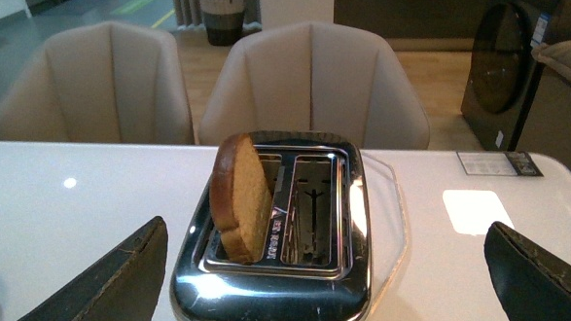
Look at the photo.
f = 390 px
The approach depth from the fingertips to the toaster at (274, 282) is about 4.6 inches.
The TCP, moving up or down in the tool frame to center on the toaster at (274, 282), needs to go 6.1 inches down.
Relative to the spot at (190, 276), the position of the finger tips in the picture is higher.
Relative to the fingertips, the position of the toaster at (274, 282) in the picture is lower.
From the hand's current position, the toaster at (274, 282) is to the left.
